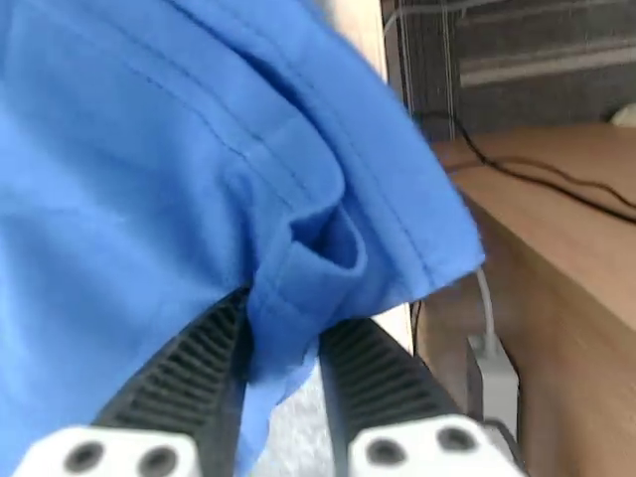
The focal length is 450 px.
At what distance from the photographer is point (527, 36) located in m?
0.698

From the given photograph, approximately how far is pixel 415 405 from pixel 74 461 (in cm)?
6.0

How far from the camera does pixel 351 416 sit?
0.085 metres

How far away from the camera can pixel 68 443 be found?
0.074m

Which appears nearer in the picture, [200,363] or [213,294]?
[200,363]

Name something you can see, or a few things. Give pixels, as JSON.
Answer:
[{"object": "wooden desk", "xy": [556, 199]}]

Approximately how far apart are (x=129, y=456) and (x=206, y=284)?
6.0cm

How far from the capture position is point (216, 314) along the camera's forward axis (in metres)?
0.111

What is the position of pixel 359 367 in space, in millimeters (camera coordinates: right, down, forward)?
(10, 29, 97)

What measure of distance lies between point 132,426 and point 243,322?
3.6 cm

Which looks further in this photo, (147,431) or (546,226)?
(546,226)

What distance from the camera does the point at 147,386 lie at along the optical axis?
0.091 m

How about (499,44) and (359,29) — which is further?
(499,44)

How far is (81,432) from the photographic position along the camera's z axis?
77mm

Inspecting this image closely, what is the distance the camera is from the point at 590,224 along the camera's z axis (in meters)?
0.365

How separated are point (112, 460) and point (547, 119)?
0.826 meters

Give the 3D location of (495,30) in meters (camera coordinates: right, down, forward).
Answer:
(0.280, -0.311, 0.694)

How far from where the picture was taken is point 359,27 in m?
0.114
